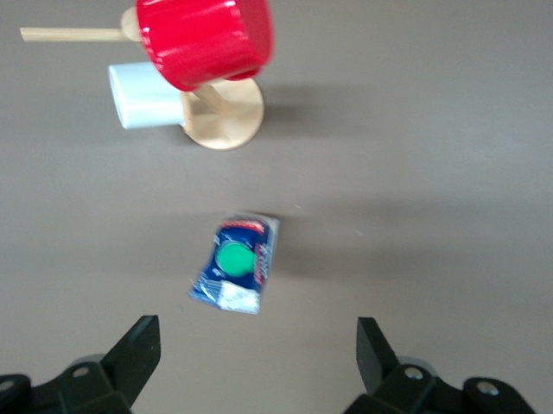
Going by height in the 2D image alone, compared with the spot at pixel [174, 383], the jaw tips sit higher.
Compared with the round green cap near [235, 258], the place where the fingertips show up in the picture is lower.
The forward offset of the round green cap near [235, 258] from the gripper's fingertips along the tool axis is 0.162 meters.
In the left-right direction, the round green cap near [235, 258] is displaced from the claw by 0.032 meters left.
